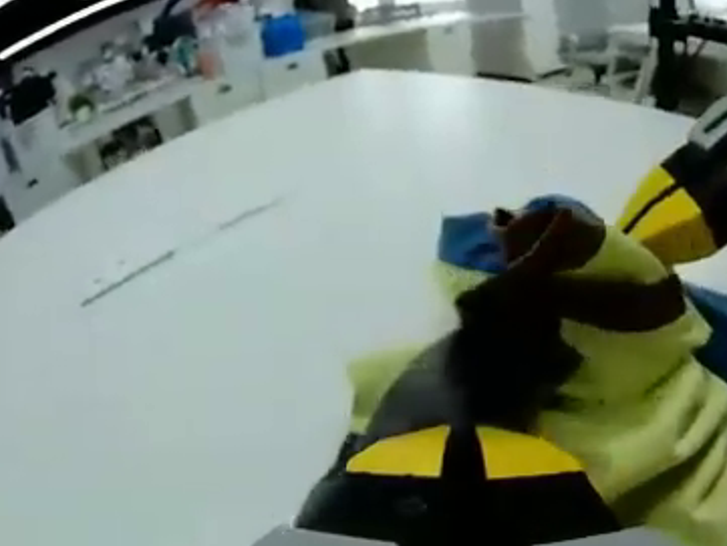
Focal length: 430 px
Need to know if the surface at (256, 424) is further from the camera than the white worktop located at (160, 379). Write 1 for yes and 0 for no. 0
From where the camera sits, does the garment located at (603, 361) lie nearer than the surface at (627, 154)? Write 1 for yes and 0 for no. 1
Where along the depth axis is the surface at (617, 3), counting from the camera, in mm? ~3107 mm
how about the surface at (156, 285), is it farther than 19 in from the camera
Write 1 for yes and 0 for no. 0
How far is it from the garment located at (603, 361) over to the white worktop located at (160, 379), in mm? ~267 mm
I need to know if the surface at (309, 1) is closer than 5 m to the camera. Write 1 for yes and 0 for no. 1
